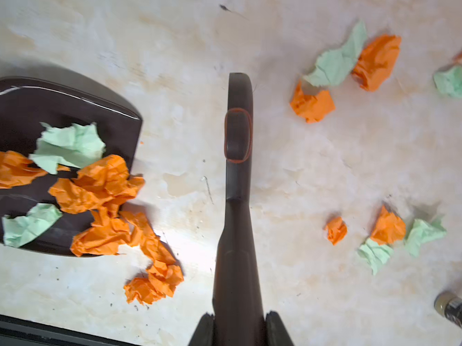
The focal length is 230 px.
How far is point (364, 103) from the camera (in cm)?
30.3
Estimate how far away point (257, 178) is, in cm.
30.0
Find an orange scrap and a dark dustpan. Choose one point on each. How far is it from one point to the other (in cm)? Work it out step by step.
Orange scrap: at (377, 59), depth: about 27.7 cm
Dark dustpan: at (5, 105), depth: about 23.5 cm
Offset across the image: about 40.7 cm
Depth offset = 27.7 - 23.5 = 4.2 cm
Straight-line distance = sqrt(offset across the image^2 + depth offset^2) = sqrt(40.7^2 + 4.2^2) = 40.9 cm
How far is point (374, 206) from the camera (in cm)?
33.5
